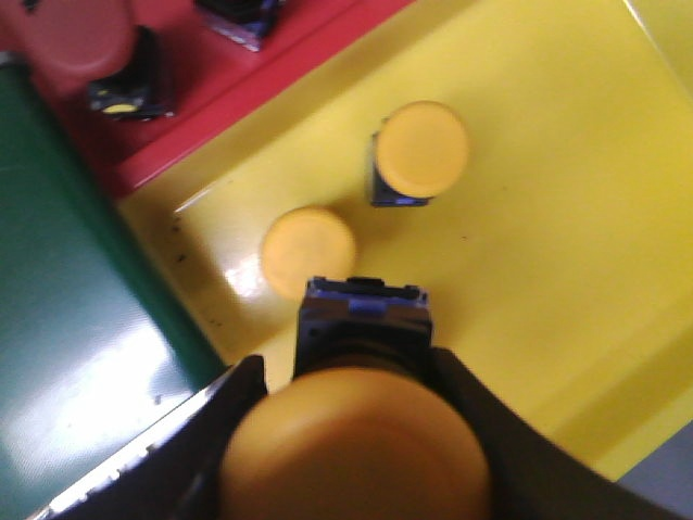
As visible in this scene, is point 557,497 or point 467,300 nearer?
point 557,497

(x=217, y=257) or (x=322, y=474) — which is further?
(x=217, y=257)

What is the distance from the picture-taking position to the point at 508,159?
0.29 m

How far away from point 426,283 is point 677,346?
0.14 metres

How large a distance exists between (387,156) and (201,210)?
0.12 m

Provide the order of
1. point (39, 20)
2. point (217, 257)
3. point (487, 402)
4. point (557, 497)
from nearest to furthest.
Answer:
point (557, 497) < point (487, 402) < point (39, 20) < point (217, 257)

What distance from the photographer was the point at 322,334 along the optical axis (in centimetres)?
10.6

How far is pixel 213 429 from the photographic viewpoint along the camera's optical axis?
0.274 ft

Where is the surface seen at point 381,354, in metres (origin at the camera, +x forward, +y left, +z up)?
(0.104, -0.007, -0.018)

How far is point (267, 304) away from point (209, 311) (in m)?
0.03

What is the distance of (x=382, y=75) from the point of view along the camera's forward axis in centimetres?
28.7

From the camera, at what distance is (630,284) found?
0.971 ft

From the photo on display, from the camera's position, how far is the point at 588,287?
0.29m

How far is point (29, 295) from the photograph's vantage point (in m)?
0.21

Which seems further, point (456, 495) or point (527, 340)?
point (527, 340)

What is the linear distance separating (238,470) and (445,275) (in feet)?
0.74

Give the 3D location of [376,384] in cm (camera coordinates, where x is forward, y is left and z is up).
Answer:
(7.8, -0.4, -1.8)

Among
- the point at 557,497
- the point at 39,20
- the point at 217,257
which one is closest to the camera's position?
the point at 557,497

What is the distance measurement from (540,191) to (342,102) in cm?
11.8

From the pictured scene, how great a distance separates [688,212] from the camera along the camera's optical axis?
298mm

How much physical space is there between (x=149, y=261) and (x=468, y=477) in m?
0.18

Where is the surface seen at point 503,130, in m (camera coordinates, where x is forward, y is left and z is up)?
(0.292, -0.085, 0.070)

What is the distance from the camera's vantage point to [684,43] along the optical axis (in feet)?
0.94
